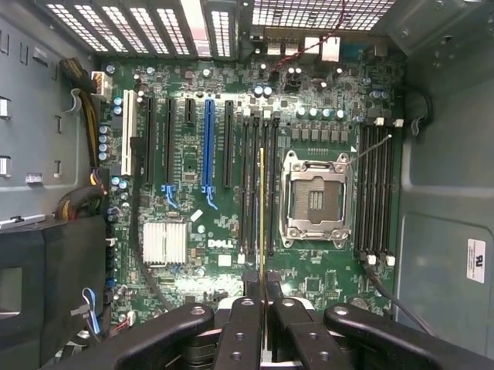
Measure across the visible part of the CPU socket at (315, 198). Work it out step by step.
Physical size ≈ 8.4 cm
Edges: (314, 240), (317, 161)
Apparent size = sqrt((317 - 314)^2 + (240 - 161)^2) = 79 px
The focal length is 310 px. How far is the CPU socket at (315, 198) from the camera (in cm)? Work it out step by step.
Distance from the camera = focal length * physical size / apparent size = 310 * 8.4 / 79 = 33.0 cm
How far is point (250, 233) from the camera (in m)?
0.324
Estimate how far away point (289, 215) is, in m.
0.324
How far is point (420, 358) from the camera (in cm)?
7.8
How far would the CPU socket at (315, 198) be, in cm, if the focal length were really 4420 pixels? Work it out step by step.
Distance from the camera = focal length * physical size / apparent size = 4420 * 8.4 / 79 = 470.0 cm
